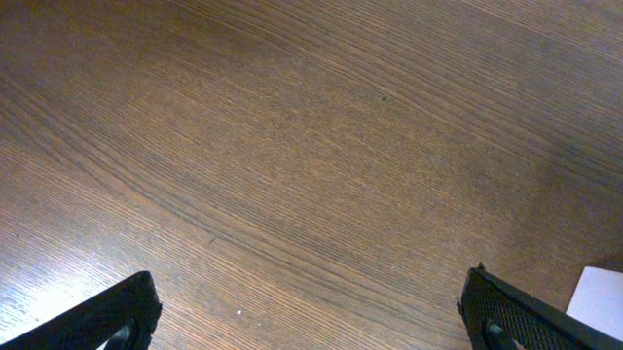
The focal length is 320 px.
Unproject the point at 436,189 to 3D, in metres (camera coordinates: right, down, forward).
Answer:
(0.099, 0.011, 0.251)

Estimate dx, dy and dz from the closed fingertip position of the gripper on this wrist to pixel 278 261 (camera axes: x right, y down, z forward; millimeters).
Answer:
(-25, 33, 153)

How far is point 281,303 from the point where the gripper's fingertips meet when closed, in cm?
16.5

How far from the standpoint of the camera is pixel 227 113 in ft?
0.868

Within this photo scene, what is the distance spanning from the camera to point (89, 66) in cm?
27.4

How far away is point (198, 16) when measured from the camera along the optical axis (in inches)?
10.89

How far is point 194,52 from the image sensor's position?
272mm

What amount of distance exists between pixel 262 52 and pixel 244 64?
0.061 feet

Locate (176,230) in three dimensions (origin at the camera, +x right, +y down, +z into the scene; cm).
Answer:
(-10.9, 4.5, 25.4)

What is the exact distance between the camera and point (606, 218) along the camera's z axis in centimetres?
24.3

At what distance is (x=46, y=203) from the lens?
26.1 centimetres

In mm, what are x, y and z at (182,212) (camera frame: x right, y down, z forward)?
(-105, 30, 256)

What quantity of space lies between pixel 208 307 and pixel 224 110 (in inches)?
6.29

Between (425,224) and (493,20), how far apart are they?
0.600ft

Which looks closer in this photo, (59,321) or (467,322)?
(59,321)

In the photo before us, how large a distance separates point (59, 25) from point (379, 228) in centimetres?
33.2

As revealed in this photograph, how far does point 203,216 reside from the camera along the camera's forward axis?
25.5cm

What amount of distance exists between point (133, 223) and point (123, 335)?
0.200 m

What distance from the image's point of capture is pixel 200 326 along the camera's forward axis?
245 millimetres

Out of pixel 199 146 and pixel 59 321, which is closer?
pixel 59 321

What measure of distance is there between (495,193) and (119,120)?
1.038 ft

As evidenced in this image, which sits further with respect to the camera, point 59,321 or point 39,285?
point 39,285

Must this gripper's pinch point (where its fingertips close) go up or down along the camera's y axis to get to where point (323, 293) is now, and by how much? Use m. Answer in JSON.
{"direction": "down", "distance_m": 0.057}

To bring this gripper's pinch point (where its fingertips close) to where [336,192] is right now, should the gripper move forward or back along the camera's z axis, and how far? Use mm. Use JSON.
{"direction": "forward", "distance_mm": 158}

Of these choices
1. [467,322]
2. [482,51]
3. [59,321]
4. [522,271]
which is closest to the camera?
[59,321]

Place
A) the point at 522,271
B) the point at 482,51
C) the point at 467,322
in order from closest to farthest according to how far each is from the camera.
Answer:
the point at 467,322, the point at 522,271, the point at 482,51

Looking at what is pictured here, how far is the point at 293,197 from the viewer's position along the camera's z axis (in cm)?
25.4
